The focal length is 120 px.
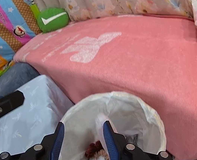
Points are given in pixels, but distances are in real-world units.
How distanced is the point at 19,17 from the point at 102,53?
1093mm

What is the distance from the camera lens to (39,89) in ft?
1.46

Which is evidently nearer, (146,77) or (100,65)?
(146,77)

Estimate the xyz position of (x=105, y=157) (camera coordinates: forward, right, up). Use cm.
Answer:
(31.5, 3.0, -24.5)

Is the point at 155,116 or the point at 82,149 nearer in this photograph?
the point at 155,116

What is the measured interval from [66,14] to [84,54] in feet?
3.10

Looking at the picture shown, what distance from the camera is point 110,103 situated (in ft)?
1.01

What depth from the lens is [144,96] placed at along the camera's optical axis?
0.27 metres

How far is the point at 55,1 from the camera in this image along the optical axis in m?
1.01

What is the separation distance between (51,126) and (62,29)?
98.0cm

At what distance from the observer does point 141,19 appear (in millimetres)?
639

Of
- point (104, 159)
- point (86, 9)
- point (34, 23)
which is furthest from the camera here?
point (34, 23)

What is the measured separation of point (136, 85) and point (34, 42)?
1.07 metres

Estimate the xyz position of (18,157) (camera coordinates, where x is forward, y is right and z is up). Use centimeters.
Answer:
(5.5, -5.6, -5.4)

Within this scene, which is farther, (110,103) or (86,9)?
(86,9)

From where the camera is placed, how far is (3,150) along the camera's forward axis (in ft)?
0.79

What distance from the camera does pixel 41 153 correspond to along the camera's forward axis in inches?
2.40

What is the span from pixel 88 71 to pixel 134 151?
32.0cm

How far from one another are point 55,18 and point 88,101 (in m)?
1.15

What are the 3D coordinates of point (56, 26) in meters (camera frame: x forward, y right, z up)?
(1.106, -0.428, 0.590)

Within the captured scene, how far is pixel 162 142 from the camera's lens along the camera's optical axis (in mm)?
174

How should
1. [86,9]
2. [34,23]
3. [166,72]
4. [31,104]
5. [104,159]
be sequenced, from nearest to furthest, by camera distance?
[166,72], [104,159], [31,104], [86,9], [34,23]

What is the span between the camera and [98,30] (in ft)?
2.10
